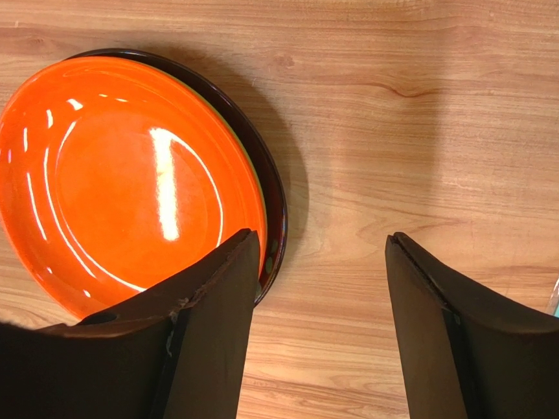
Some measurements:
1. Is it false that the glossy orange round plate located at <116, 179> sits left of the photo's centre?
no
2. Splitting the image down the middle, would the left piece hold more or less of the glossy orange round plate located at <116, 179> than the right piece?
more
